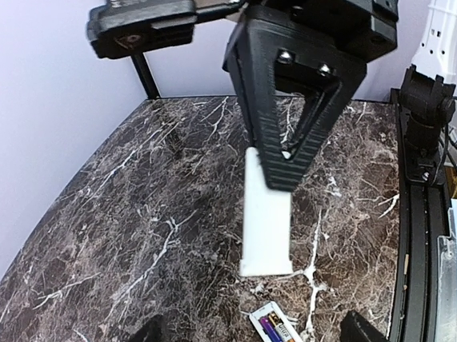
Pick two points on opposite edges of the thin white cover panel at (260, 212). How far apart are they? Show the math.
True span ≈ 2.3 cm
Edge pixels: (243, 212), (290, 212)
Apparent span = 290 - 243 = 47 px
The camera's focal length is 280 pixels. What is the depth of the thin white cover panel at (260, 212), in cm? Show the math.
Distance from the camera = focal length · true span / apparent span = 280 · 2.3 / 47 = 13.7 cm
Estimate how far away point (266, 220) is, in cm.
13.0
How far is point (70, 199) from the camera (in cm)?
53.5
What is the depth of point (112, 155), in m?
0.617
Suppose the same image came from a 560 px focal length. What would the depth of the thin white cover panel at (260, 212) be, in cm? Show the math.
Distance from the camera = focal length · true span / apparent span = 560 · 2.3 / 47 = 27.4 cm
